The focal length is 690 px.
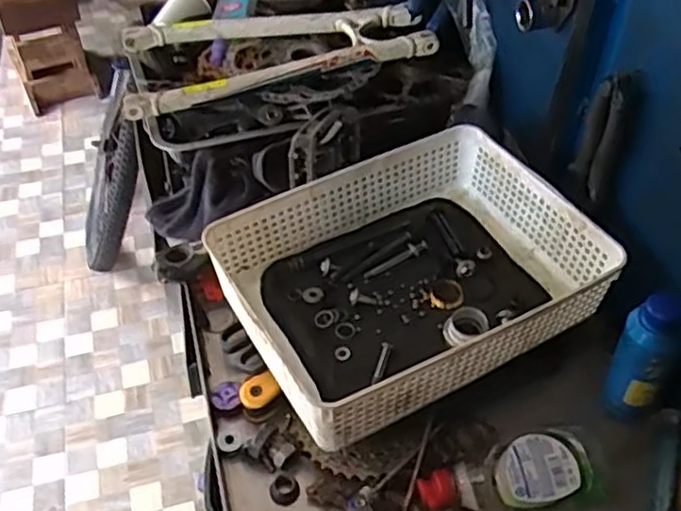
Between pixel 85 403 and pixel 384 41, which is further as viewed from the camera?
pixel 85 403

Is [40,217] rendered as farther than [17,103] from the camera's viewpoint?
No

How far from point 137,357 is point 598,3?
1.404 metres

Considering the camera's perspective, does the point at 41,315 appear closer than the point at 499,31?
No

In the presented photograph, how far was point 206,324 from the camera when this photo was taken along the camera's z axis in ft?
2.460

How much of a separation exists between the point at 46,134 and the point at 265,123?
1762 millimetres

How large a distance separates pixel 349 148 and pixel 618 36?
0.294m

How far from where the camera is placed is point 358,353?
65.1cm

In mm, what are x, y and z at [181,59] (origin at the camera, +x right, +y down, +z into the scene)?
(-216, -266, 946)

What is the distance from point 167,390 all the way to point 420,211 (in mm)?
1079

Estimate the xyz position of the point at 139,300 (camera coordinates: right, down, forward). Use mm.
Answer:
(-541, 120, 1866)

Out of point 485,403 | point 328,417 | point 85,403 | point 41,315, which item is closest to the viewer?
point 328,417

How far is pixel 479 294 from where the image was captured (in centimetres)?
69.3

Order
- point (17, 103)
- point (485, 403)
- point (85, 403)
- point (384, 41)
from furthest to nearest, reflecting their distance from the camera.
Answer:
point (17, 103) > point (85, 403) > point (384, 41) > point (485, 403)

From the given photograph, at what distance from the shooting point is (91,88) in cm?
240.5

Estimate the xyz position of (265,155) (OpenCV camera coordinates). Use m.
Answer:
(-0.082, -0.110, 0.758)

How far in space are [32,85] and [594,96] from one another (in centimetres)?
213.7

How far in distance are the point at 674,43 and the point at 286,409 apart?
0.467 meters

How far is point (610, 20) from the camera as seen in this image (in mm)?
630

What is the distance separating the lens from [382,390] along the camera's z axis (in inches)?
21.57

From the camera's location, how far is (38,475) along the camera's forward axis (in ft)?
4.967

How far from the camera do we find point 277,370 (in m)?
0.584

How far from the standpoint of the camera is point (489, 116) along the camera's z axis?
0.861 meters
